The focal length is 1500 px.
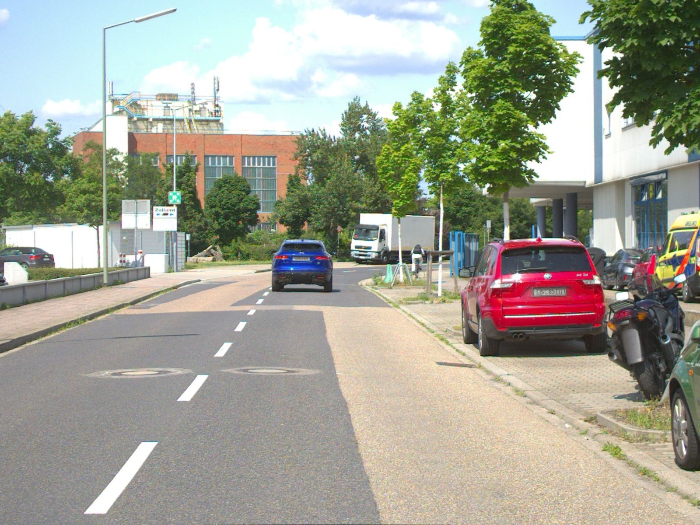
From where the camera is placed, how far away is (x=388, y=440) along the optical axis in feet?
39.6

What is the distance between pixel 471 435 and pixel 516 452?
1.02 metres

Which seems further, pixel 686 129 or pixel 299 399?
pixel 299 399

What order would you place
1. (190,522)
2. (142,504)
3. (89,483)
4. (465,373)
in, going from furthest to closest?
1. (465,373)
2. (89,483)
3. (142,504)
4. (190,522)

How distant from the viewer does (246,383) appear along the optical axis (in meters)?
16.9

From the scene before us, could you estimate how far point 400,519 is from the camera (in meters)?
8.58

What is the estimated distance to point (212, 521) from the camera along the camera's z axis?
8.36 m

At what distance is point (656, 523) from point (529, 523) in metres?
0.75

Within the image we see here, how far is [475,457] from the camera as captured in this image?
36.7 feet

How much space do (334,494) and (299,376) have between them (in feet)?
29.2

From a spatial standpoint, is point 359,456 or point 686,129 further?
point 686,129

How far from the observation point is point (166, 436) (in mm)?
12007

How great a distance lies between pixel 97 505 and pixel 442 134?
31.4 metres

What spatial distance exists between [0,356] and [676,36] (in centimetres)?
1289

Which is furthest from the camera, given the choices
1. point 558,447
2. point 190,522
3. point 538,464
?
point 558,447

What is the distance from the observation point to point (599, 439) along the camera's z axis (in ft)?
41.1

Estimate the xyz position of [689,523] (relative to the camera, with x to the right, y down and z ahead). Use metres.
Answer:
(1.97, 1.51, 8.73)

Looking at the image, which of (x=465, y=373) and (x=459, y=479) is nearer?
(x=459, y=479)

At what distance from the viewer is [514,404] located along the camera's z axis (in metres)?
15.6

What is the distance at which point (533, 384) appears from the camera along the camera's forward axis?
1774 centimetres

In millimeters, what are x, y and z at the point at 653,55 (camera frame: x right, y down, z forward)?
(2470, -1675, 12250)

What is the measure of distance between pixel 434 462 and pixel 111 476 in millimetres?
2376

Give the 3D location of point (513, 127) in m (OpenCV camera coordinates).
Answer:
(2.78, -2.29, 25.63)
